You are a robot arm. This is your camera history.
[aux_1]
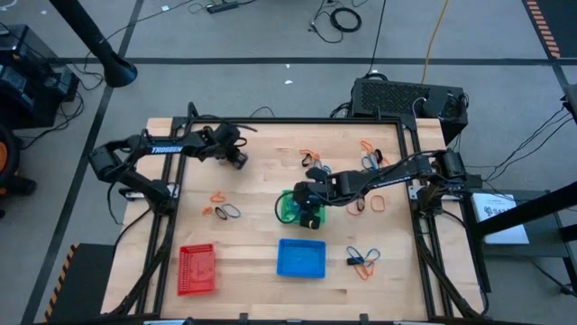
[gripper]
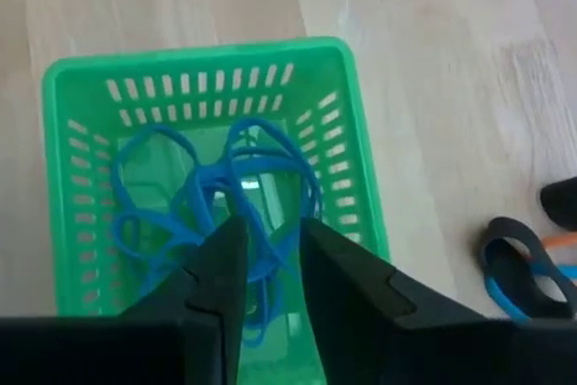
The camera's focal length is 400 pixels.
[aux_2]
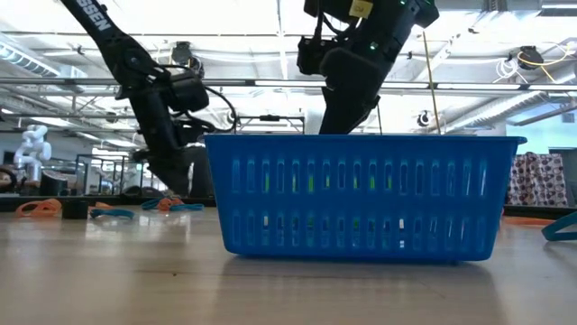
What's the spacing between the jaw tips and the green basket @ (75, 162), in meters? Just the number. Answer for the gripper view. 0.082
